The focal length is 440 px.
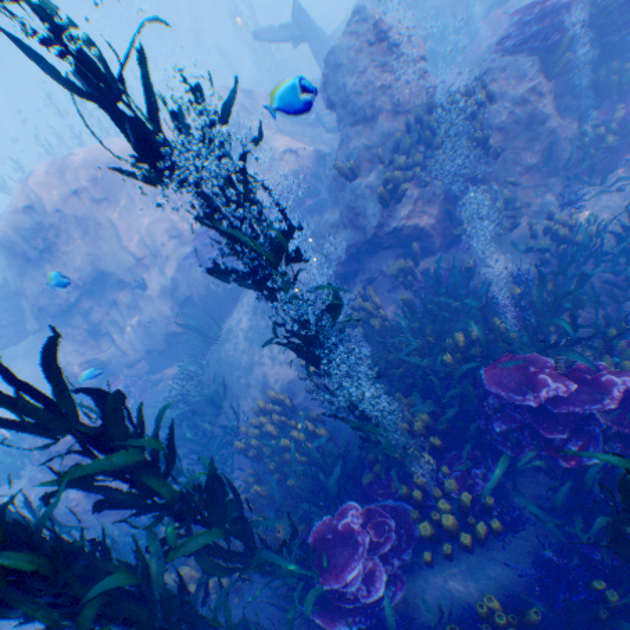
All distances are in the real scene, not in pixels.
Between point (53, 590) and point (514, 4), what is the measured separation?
66.4ft

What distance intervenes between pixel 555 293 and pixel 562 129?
387cm

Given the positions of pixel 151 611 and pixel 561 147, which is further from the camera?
pixel 561 147

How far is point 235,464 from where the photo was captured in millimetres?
9030

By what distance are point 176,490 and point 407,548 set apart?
3542 millimetres

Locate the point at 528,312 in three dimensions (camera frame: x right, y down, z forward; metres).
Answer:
(3.59, 0.00, 7.81)

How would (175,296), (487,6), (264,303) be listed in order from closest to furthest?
(264,303) → (175,296) → (487,6)

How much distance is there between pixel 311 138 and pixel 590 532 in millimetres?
14193

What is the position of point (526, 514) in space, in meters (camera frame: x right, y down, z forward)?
(2.77, 2.64, 5.85)

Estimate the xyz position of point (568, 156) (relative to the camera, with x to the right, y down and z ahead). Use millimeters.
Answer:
(4856, -3028, 9166)

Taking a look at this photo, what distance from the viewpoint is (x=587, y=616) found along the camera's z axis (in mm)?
4866

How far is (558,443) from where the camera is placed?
18.8ft

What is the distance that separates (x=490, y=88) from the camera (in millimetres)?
9054

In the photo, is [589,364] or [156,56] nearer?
[589,364]

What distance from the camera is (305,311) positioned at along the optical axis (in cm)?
453

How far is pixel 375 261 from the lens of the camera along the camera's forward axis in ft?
31.5

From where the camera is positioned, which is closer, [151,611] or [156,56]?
[151,611]

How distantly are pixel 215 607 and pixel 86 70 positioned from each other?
5.08 metres

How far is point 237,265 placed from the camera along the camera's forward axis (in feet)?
42.6

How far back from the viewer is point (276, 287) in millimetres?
4418

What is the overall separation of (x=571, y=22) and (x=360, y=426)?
8.38 meters

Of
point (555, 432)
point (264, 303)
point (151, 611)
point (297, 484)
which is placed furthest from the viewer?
point (264, 303)

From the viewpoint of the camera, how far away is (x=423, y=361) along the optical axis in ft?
23.8
